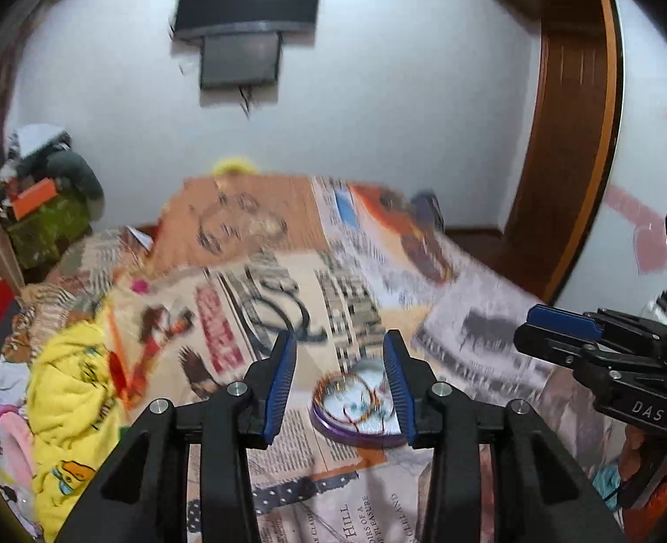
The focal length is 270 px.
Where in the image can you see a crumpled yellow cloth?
[69,400]

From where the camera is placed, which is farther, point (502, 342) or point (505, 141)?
point (505, 141)

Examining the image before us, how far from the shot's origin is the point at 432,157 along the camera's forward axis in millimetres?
1579

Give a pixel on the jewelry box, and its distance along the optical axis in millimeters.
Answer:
(360, 411), 237 millimeters

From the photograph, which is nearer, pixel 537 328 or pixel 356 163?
pixel 537 328

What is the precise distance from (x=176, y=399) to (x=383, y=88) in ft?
5.32

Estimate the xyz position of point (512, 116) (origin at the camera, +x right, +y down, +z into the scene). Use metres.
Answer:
(1.370, -1.195, 1.490)

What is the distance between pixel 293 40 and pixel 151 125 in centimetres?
86.6

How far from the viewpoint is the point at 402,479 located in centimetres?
19.4

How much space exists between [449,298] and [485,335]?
88mm

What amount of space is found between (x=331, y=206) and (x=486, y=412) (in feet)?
2.40

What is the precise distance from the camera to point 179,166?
4.044 feet

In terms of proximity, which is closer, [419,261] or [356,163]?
[419,261]

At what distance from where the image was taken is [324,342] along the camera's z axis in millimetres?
330

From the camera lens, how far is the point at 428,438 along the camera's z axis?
64mm

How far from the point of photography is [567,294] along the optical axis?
3.085 feet

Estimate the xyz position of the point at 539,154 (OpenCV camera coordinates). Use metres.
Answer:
(1.570, -0.897, 1.469)

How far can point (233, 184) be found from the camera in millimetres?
729

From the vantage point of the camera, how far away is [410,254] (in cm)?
63.8
